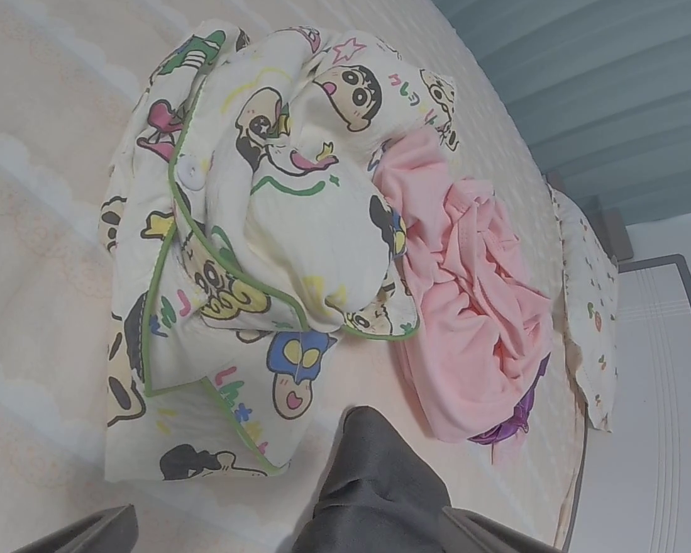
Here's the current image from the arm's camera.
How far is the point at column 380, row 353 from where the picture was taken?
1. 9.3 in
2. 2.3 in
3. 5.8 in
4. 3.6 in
1. 9.3 in
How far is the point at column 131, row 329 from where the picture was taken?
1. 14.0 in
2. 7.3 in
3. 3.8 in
3. 3.8 in
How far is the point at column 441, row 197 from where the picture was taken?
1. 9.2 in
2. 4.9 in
1. 9.2 in
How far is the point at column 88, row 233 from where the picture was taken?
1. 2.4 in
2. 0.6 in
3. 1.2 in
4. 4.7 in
4. 4.7 in
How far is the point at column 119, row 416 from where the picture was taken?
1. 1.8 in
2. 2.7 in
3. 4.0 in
3. 4.0 in
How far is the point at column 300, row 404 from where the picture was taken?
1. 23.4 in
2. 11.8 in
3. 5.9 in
3. 5.9 in
